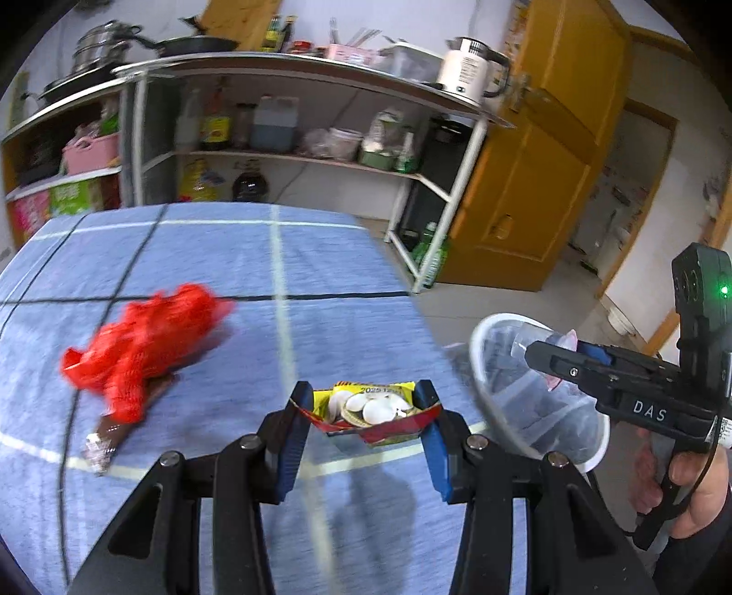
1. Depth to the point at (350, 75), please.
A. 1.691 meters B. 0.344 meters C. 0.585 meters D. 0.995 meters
C.
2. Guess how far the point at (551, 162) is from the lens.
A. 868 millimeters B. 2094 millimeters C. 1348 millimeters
A.
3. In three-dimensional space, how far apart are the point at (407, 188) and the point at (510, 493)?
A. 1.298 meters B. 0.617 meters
A.
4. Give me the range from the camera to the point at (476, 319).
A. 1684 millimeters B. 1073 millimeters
B.
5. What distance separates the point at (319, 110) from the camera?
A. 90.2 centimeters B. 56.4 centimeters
A.
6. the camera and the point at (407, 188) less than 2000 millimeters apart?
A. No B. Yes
B.
